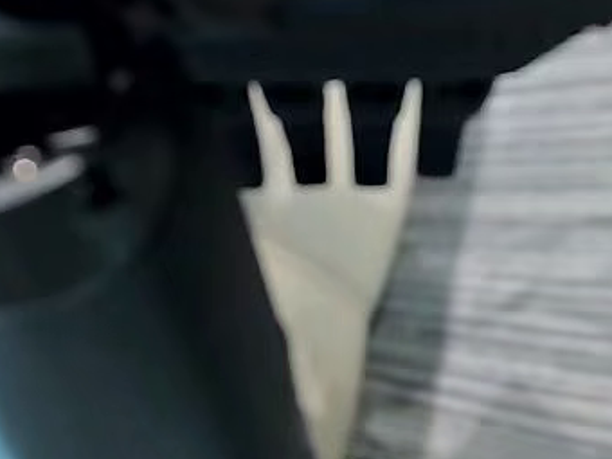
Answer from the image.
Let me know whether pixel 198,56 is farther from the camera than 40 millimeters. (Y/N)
Y
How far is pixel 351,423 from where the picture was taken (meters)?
0.401 meters
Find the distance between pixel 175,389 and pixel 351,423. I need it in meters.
0.343 meters
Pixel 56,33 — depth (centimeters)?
6.2 centimeters
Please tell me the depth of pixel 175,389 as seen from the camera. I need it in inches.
3.2 inches
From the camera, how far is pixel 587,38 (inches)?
16.2 inches
